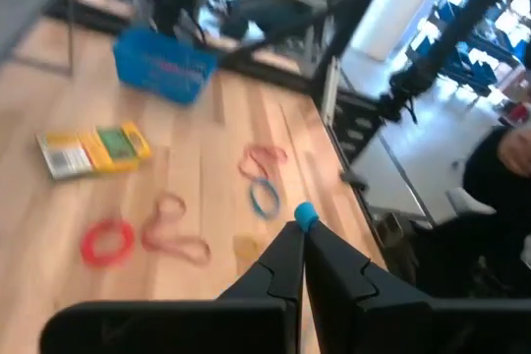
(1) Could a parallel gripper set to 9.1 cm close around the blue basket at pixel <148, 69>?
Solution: no
